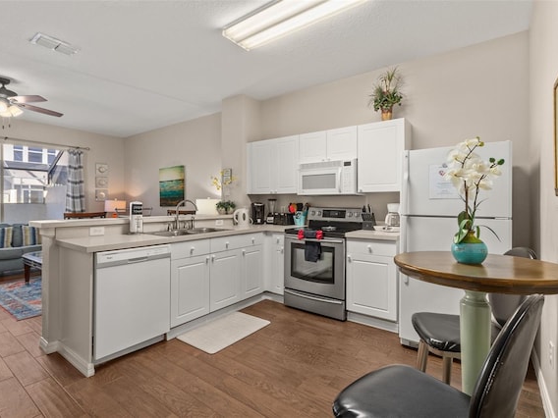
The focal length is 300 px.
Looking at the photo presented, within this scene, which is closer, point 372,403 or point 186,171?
point 372,403

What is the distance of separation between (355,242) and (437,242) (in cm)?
80

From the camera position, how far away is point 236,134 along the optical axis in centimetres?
454

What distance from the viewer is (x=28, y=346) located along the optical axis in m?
2.58

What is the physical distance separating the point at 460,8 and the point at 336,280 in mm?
2694

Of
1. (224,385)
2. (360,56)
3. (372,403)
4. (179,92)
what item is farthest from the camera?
(179,92)

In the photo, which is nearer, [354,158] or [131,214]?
[131,214]

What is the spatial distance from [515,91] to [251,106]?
324cm

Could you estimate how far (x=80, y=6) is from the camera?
2454 millimetres

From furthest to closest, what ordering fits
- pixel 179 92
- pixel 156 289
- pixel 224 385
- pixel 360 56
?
pixel 179 92, pixel 360 56, pixel 156 289, pixel 224 385

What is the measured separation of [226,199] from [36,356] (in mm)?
2871

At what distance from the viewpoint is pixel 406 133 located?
10.6ft

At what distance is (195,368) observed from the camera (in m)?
2.26

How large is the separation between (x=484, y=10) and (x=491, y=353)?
296 centimetres

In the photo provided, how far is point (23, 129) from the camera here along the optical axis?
5.78m

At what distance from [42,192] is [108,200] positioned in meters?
1.29

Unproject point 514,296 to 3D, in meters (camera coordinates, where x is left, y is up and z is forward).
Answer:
(-1.27, -0.48, 1.63)

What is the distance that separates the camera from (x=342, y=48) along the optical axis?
316 cm

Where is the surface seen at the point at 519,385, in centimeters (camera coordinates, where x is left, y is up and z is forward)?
(-72, -53, 90)

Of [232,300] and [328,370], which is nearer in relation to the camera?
[328,370]

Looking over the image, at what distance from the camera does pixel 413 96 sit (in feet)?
11.3

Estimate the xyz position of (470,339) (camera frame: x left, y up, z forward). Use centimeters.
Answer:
(-85, -58, 133)

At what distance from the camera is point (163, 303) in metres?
2.64
